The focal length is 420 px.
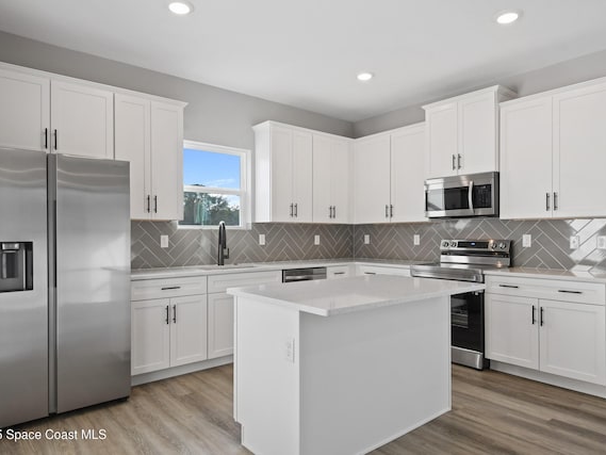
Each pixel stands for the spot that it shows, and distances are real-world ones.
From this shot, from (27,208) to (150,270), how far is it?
51.0 inches

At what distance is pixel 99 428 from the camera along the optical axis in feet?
8.75

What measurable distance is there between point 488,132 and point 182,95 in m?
2.97

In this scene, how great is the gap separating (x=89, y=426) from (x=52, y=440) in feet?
0.73

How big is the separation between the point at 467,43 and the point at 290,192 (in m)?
2.26

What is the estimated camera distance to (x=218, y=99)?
445 centimetres

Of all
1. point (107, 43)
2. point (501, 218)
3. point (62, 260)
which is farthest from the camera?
point (501, 218)

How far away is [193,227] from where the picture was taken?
4270mm

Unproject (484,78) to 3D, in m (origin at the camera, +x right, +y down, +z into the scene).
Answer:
(1.80, -1.48, 4.17)

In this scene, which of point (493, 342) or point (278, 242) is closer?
point (493, 342)

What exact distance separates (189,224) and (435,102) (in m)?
2.88

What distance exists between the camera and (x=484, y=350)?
3.77 meters

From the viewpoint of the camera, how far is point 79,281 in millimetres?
2877

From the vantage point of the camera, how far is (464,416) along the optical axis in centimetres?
282

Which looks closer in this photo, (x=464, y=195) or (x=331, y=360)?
(x=331, y=360)

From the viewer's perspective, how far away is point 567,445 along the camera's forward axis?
2412 mm

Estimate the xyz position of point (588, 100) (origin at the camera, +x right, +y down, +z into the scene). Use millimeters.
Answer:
(2290, -1017, 3372)

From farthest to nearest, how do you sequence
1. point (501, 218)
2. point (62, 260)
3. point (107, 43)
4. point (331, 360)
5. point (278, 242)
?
1. point (278, 242)
2. point (501, 218)
3. point (107, 43)
4. point (62, 260)
5. point (331, 360)

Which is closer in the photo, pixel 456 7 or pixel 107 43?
pixel 456 7

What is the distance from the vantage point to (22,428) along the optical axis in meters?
2.68

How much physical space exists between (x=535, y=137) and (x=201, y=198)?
126 inches

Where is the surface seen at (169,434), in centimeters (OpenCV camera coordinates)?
(-82, 127, 259)

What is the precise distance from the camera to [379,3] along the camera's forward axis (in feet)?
9.25
